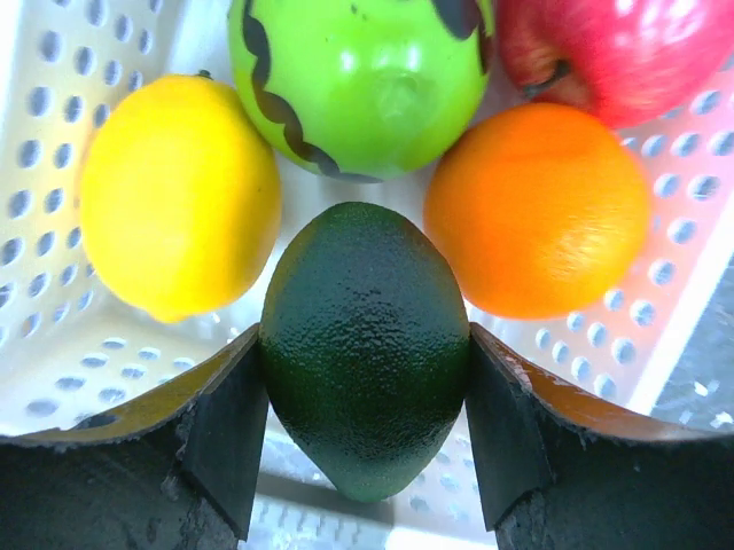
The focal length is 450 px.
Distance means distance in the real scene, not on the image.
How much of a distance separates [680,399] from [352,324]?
0.748 ft

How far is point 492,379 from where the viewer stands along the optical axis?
0.332 feet

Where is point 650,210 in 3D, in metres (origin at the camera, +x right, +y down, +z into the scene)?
(0.095, -0.022, 0.152)

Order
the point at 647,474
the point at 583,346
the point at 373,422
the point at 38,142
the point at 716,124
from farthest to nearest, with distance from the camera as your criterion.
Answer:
the point at 583,346
the point at 716,124
the point at 38,142
the point at 373,422
the point at 647,474

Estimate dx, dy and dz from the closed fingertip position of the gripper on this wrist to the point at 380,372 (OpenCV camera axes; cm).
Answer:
(0.4, 0.3, -4.6)

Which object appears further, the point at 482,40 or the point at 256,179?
the point at 256,179

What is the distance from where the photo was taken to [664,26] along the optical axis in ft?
0.42

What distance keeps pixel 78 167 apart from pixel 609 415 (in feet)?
0.54

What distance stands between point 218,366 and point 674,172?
15.9cm

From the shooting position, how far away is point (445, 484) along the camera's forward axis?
17.0cm

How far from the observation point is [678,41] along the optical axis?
13.1cm

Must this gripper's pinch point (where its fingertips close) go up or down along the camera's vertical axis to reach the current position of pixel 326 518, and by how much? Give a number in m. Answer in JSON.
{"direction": "down", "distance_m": 0.060}

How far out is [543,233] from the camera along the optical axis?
14.5 centimetres

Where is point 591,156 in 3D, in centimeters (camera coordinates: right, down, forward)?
(6.7, -3.6, 13.7)

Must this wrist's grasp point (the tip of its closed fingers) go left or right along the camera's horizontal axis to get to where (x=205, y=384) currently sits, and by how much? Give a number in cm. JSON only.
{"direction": "left", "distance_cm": 3.3}

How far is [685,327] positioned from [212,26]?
0.20m

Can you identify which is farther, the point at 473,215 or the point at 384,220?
the point at 473,215

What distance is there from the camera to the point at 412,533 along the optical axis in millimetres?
148

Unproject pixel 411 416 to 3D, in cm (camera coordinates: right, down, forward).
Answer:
(0.9, 3.4, 10.6)

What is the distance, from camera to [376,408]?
103 mm

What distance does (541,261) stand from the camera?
14.7 cm

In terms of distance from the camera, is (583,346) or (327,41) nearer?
(327,41)

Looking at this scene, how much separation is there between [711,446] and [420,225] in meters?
0.17

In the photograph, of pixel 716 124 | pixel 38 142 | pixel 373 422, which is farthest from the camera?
pixel 716 124

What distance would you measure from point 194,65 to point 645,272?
0.19 metres

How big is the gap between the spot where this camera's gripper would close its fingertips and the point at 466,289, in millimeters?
45

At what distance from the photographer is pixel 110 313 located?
197mm
